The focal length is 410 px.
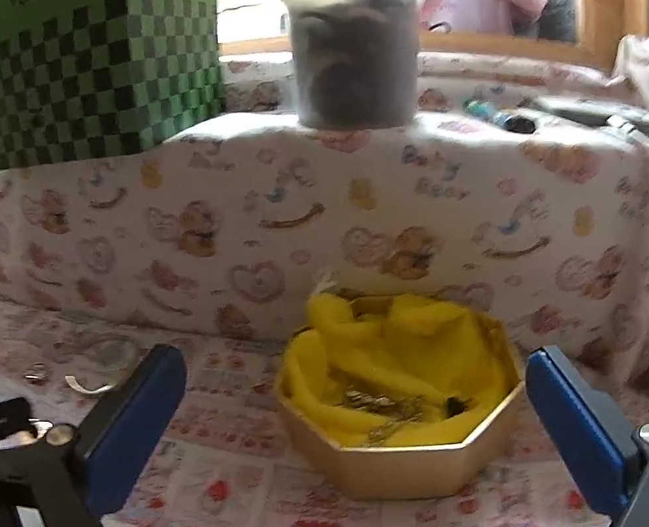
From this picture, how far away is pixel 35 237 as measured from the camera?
273mm

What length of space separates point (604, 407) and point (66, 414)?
27.4 centimetres

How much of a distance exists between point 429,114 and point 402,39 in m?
0.063

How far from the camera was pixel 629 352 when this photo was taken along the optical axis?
20.8 centimetres

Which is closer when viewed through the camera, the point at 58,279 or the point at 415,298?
the point at 415,298

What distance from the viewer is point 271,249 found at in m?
0.243

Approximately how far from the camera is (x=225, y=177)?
22.6 centimetres

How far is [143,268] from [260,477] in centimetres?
16.6

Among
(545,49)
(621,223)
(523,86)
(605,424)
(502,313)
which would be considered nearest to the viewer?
(605,424)

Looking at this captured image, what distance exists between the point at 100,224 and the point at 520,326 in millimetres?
299

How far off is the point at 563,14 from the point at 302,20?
0.964 ft

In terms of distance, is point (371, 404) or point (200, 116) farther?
point (200, 116)

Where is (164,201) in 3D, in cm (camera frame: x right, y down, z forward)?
(-10.2, -3.7, 23.8)

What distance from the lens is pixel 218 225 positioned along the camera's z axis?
241mm

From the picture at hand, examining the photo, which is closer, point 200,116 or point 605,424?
point 605,424

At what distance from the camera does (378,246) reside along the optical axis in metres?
0.232

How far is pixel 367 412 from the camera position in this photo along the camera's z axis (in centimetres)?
18.3

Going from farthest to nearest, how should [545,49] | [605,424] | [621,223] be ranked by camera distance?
[545,49] → [621,223] → [605,424]

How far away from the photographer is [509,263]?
0.716ft

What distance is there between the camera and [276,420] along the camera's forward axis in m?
0.215

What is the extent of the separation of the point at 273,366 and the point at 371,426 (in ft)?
0.314

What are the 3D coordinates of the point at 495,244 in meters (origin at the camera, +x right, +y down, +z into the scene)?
(0.096, -0.010, 0.212)

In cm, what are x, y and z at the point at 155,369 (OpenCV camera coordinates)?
(-4.2, 2.7, 9.2)
